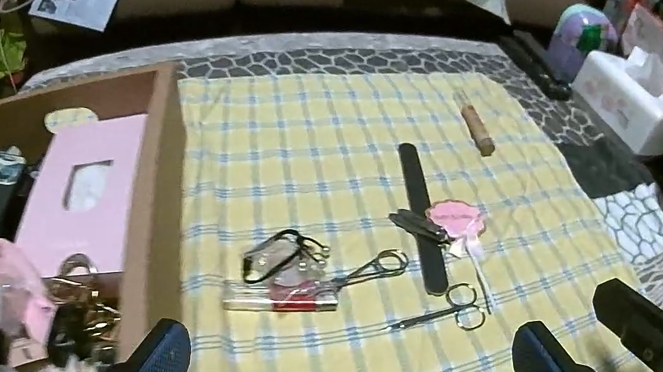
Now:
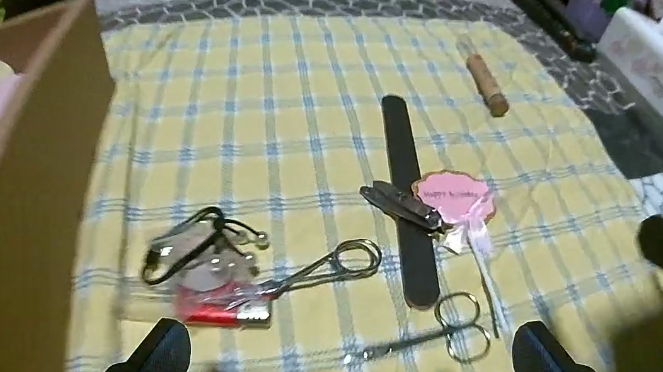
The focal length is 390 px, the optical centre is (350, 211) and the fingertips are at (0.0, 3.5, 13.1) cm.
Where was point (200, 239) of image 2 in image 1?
[288, 251]
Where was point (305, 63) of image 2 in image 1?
[337, 118]
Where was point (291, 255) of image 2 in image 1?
[345, 262]
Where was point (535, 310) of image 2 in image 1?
[516, 295]
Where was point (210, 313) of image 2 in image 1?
[296, 301]
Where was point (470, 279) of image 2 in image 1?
[469, 275]
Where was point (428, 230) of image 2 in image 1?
[438, 242]
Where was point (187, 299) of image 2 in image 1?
[279, 293]
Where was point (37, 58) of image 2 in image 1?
[152, 117]
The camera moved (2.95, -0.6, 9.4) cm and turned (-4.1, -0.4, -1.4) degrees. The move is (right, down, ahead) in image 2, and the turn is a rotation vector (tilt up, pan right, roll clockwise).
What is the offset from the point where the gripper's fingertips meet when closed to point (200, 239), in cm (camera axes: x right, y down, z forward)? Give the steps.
Match in image 1: (288, 251)
Lens distortion: too large to triangulate
Depth: about 19.1 cm
Right of the camera: about -7.8 cm
Down from the camera: about 1.4 cm
From the fingertips = (right, down, depth) - fingertips = (-7.8, 1.4, 19.1) - (0.0, 3.5, 13.1) = (-7.8, -2.1, 6.0) cm
Between the fingers? no
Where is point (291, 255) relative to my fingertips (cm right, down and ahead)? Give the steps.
Match in image 1: (345, 262)
Lens distortion: small
With the camera's turn undone = (345, 262) rotated by (4.1, 0.4, 1.4) degrees = (347, 234)
Parallax in x = 347 - 291 = 56 px
Pixels from centre = 347 - 350 = -3 px
Depth = (focal length * move right - pixels from centre * move ahead) / parallax = (390 * 2.95 - (-3) * 9.4) / 56 = (1150.5 - (-28.2)) / 56 = 1178.7 / 56 = 21.0 cm
Right of the camera = (x - centre x) * depth / focal length = (291 - 350) * 21.0 / 390 = -3.2 cm
Down from the camera = (y - centre y) * depth / focal length = (255 - 211) * 21.0 / 390 = 2.4 cm
From the fingertips = (right, down, depth) - fingertips = (-3.2, 2.4, 21.0) - (0.0, 3.5, 13.1) = (-3.2, -1.1, 7.9) cm
Between the fingers? no
